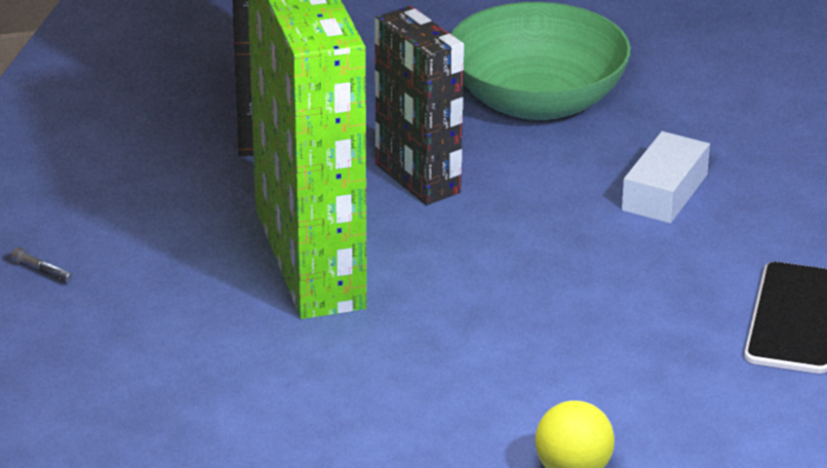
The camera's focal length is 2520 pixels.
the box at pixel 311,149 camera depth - 222cm.
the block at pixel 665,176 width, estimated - 6cm.
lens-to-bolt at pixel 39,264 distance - 237cm.
